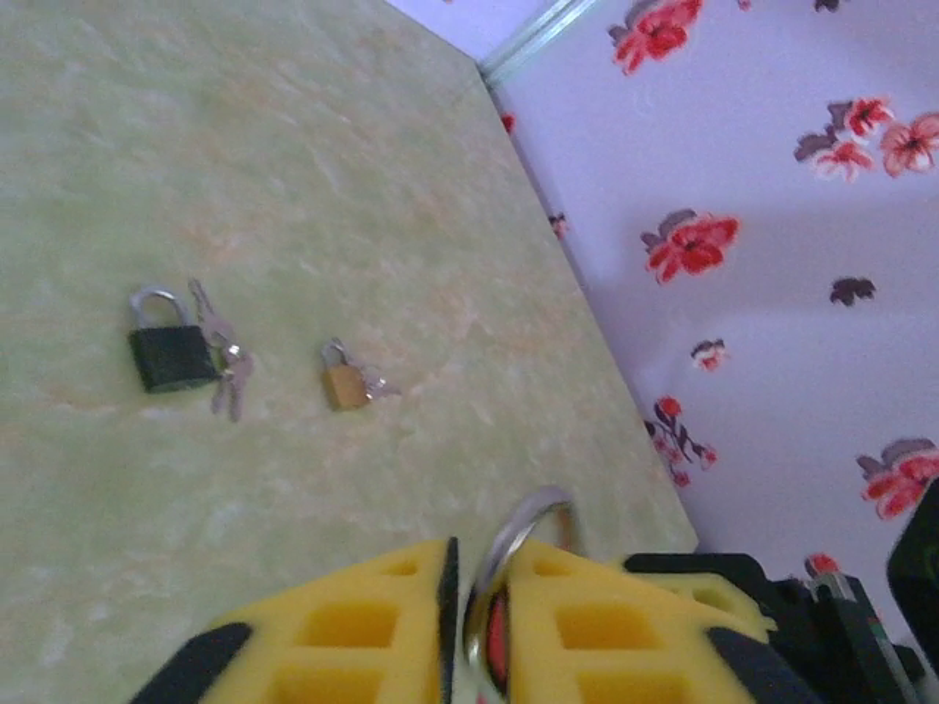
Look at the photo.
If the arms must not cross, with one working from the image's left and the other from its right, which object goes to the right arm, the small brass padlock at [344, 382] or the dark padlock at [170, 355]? the small brass padlock
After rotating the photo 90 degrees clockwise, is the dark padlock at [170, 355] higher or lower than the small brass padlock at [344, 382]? higher
